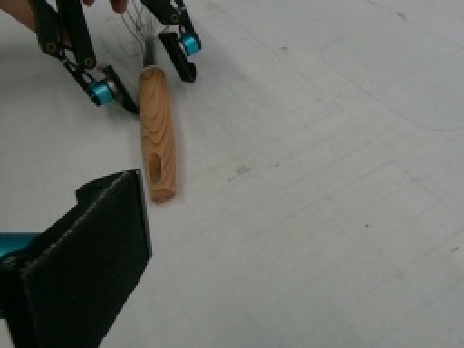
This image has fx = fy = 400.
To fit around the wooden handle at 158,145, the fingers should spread 2.0 centimetres.
